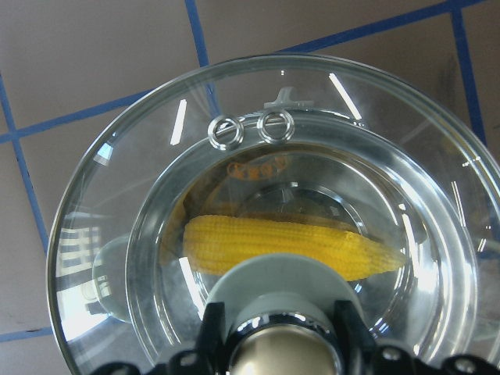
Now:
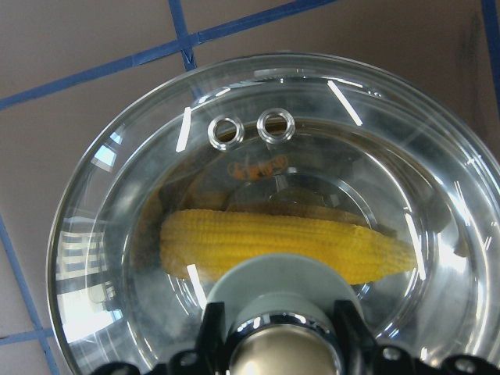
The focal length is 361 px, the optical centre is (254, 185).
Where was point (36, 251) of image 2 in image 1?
hidden
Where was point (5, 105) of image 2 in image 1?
[53, 125]
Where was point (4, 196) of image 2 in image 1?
[46, 203]
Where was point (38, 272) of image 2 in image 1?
hidden
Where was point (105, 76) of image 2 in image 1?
hidden
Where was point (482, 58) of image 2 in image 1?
[459, 93]
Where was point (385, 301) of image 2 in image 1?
[372, 296]
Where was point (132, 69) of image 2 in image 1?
hidden
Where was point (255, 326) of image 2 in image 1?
moved
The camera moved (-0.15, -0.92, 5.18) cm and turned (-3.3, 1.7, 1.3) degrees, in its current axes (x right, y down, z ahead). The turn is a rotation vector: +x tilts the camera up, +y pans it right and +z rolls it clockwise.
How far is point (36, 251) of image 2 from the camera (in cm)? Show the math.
Same point in image 1: hidden, so can't triangulate
Depth ≈ 37.3 cm
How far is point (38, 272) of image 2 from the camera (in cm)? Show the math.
Same point in image 1: hidden, so can't triangulate
Depth ≈ 37.7 cm
